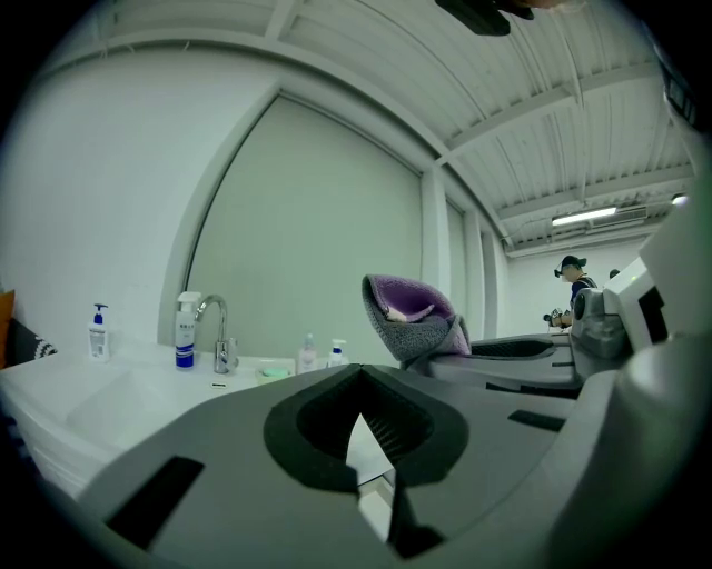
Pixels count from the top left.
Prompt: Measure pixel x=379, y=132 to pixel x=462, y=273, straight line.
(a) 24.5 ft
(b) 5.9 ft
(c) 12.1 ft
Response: b

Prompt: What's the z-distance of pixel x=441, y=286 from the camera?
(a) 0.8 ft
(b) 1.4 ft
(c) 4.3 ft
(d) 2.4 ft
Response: c

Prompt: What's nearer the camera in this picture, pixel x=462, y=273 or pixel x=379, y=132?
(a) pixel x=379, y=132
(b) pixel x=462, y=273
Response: a

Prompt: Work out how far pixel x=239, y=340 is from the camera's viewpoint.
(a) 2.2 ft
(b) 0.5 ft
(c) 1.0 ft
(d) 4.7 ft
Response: a

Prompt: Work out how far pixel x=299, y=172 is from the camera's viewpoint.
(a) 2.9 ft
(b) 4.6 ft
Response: a

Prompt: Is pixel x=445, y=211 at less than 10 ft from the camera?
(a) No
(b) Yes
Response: b

